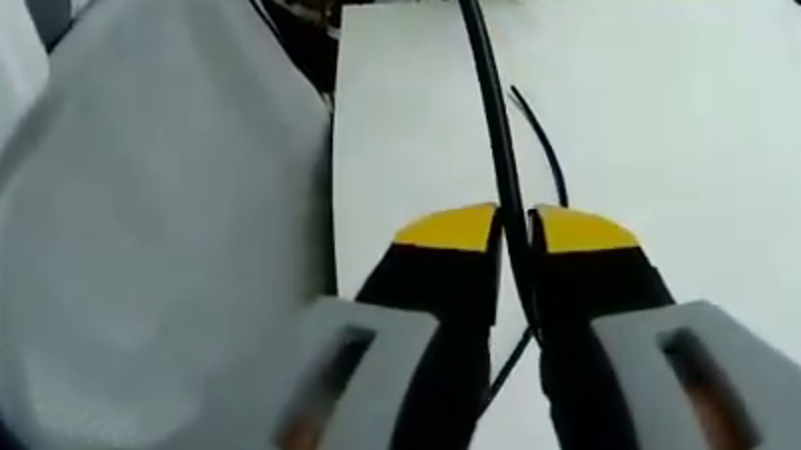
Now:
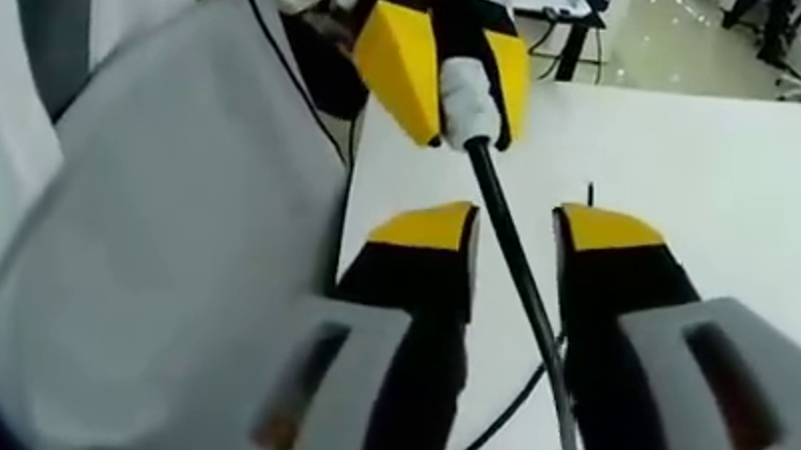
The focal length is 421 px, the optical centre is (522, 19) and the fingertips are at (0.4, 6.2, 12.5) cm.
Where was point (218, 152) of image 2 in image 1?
[199, 89]
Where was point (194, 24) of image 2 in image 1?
out of view
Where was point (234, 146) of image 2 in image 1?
[214, 83]
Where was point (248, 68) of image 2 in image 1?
[220, 11]
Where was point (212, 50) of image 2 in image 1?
out of view
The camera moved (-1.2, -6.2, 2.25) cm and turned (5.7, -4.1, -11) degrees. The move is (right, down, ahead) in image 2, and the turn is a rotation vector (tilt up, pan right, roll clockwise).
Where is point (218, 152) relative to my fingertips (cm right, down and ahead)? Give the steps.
Match in image 1: (199, 89)
Lens distortion: too large to triangulate
Depth ≈ 22.6 cm
Right of the camera ≈ -21.2 cm
Down from the camera ≈ 9.3 cm
From the fingertips = (right, down, depth) - fingertips = (-21.2, 9.3, 22.6) - (0.4, 6.2, 12.5) = (-21.6, 3.1, 10.1) cm
If I closed now, would that point be between the fingertips? no
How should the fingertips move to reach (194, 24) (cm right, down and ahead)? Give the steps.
Match in image 1: out of view, so can't triangulate
Depth ≈ 22.4 cm
Right of the camera ≈ -22.5 cm
Down from the camera ≈ 0.4 cm
From the fingertips = (right, down, depth) - fingertips = (-22.5, 0.4, 22.4) - (0.4, 6.2, 12.5) = (-22.9, -5.8, 9.9) cm
If I closed now, would that point be between the fingertips? no
